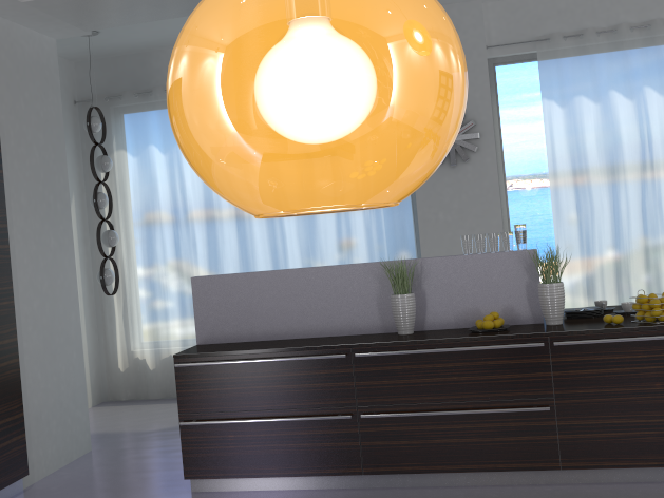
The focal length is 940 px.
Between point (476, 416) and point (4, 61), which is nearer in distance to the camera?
point (476, 416)

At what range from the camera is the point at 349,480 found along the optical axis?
5565 millimetres

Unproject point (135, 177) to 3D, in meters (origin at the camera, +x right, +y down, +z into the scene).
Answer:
(-1.96, -0.71, 9.23)

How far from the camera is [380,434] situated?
5.46 metres

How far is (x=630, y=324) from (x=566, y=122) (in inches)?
140

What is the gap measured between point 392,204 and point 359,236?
7.83m

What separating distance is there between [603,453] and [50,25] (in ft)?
15.3

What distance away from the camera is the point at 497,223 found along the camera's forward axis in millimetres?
8611

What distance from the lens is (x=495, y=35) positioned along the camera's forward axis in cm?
871

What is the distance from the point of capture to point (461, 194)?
8656mm

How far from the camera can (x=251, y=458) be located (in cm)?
560

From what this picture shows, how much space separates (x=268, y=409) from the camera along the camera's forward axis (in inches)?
219

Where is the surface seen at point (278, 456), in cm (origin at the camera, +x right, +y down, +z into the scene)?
(-32, 123, 557)

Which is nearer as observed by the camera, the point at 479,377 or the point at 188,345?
the point at 479,377

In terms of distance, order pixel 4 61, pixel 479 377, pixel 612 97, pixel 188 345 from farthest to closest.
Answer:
pixel 188 345 → pixel 612 97 → pixel 4 61 → pixel 479 377

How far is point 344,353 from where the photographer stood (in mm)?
5486

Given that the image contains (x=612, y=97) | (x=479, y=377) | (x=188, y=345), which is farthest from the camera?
(x=188, y=345)

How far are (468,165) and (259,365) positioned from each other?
3782 mm

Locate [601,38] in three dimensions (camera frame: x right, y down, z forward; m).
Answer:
(2.39, -1.88, 8.51)

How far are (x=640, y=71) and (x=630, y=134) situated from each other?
22.2 inches

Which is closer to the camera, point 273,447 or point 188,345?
point 273,447

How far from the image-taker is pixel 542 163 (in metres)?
8.80

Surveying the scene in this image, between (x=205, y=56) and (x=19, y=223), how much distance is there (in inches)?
224
